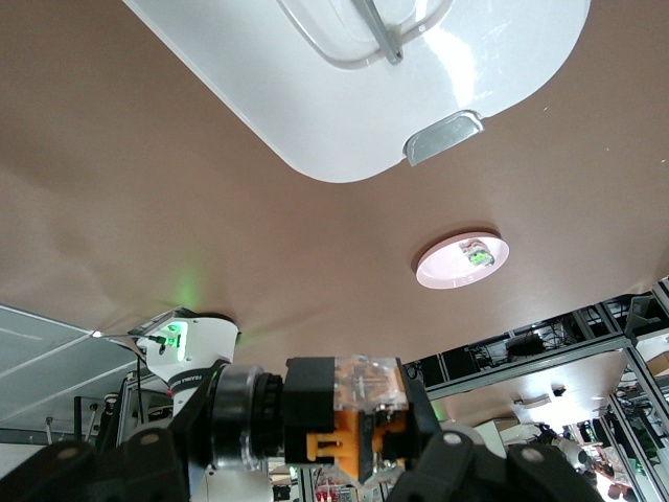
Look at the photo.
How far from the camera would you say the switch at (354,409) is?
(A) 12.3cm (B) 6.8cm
A
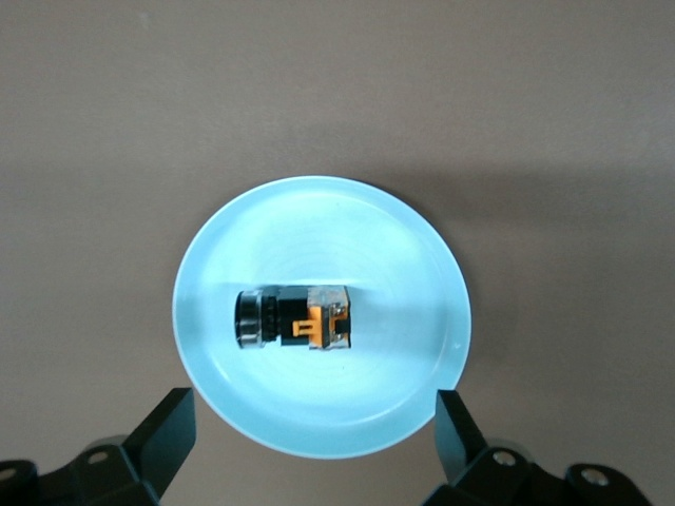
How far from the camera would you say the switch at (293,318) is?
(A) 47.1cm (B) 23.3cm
B
